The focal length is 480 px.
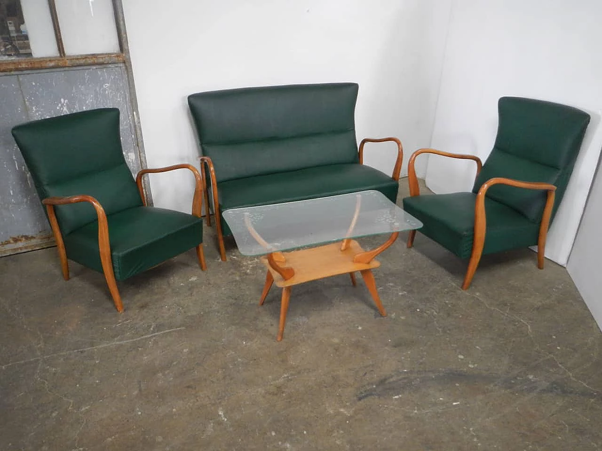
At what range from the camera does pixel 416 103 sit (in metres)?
4.23

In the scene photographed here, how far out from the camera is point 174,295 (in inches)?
108

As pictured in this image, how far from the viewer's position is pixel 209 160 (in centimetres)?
308

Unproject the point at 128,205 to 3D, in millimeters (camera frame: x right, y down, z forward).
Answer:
(-1069, -124, 2947)

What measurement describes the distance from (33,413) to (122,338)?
0.51 m

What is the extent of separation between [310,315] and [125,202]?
134 cm

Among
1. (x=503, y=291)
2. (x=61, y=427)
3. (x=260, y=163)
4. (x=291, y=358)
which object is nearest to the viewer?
(x=61, y=427)

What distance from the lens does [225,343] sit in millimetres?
2367

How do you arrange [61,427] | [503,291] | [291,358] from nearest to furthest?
[61,427]
[291,358]
[503,291]

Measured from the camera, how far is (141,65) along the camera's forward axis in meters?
3.16

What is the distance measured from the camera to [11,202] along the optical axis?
121 inches

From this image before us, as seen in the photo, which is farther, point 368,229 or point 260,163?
point 260,163

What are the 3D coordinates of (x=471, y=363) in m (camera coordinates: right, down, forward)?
(0.80, 0.65, 2.24)

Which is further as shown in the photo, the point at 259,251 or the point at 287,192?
the point at 287,192

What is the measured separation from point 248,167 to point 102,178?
38.2 inches

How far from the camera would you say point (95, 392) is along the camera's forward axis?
208 cm

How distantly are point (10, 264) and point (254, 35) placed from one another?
226 centimetres

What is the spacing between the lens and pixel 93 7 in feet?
9.64

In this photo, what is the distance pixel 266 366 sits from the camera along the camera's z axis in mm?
2221

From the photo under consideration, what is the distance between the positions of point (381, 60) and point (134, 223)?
2438 millimetres

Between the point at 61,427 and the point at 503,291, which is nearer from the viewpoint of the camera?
the point at 61,427

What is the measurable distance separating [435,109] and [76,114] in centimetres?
292

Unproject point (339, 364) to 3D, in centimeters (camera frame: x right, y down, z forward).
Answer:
(18, 65, 223)
